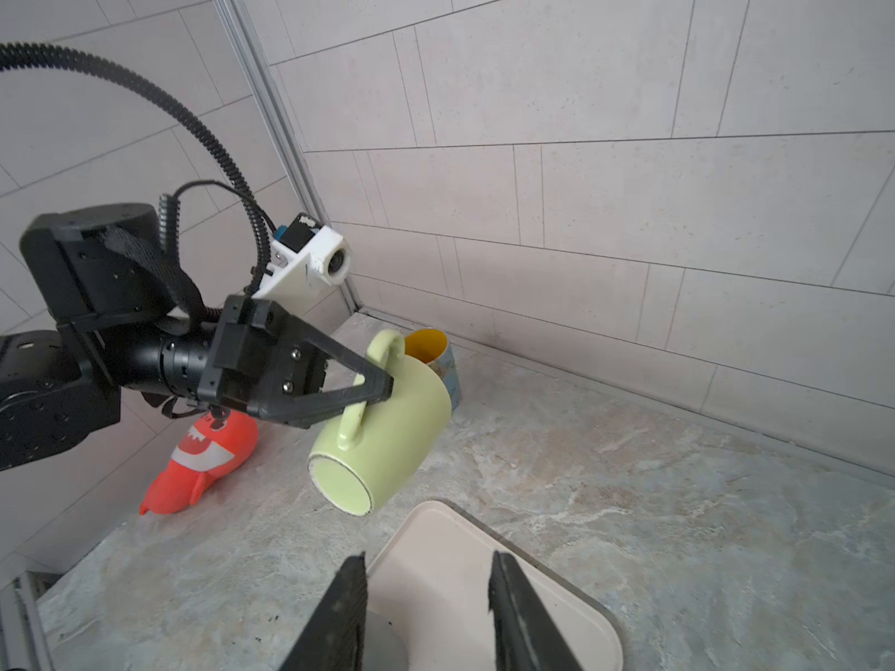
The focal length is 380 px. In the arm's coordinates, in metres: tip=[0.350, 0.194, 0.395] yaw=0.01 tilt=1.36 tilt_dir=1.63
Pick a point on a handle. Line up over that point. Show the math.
Handle: pixel (382, 343)
Spot straight below the gripper: below the picture
Gap right in the picture: about -0.043 m
Gap up in the picture: about 0.174 m
Picture right, in the arm's axes = (cos(yaw), sin(yaw)) = (cos(0.01), sin(0.01)) = (1.000, 0.010)
Picture up, in the arm's axes = (-sin(yaw), cos(yaw)) = (-0.010, 1.000)
Move = gap right * picture right + gap up * picture up = -0.043 * (1.000, 0.010) + 0.174 * (-0.010, 1.000) = (-0.045, 0.174) m
New position = tip + move = (0.350, 0.194) + (-0.045, 0.174) = (0.305, 0.368) m
Distance to move = sqrt((-0.045)^2 + 0.174^2) = 0.180 m
Lined up to begin with (within 0.02 m)? 0.180 >= 0.02, so no
